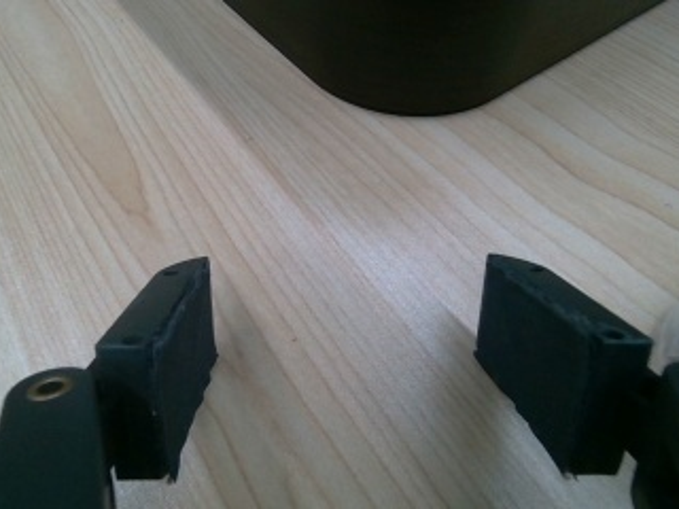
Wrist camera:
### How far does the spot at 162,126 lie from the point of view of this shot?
~140 millimetres

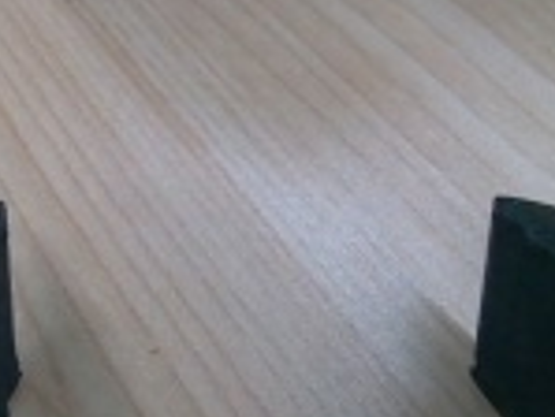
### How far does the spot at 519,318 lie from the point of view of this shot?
~86 millimetres

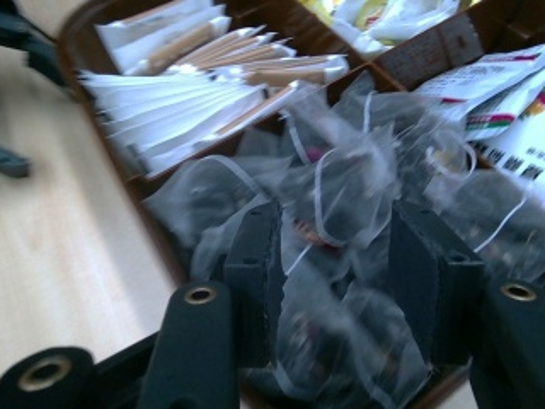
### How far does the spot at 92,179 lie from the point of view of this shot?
~231 millimetres

